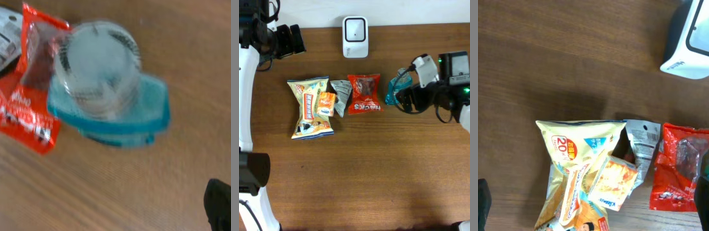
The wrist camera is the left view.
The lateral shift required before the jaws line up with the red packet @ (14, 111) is 8.6 centimetres left.
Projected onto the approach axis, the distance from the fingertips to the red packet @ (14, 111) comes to 12.7 centimetres.
